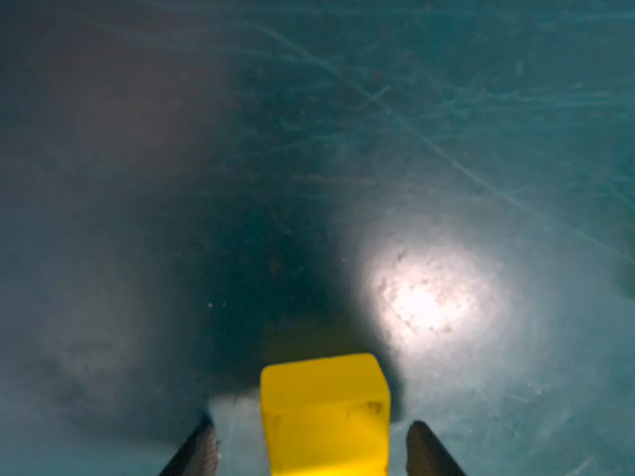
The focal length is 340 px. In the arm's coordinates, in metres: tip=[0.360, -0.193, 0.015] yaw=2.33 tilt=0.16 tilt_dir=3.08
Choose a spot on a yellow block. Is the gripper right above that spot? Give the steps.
Yellow block: at (325, 398)
Going straight down, the gripper lands at: (311, 421)
Gap right in the picture ≈ 0.002 m
Gap up in the picture ≈ 0.019 m
Picture right, in the arm's axes = (cos(yaw), sin(yaw)) = (cos(2.33), sin(2.33)) = (-0.688, 0.725)
Picture up, in the arm's axes = (-sin(yaw), cos(yaw)) = (-0.725, -0.688)
Move = gap right × picture right + gap up × picture up = 0.002 × (-0.688, 0.725) + 0.019 × (-0.725, -0.688) = (-0.015, -0.012) m
Target = tip + move = (0.360, -0.193) + (-0.015, -0.012) = (0.345, -0.205) m
Distance to move = √((-0.015)² + (-0.012)²) = 0.019 m
Lined up (within 0.02 m)? 0.019 < 0.02, so yes
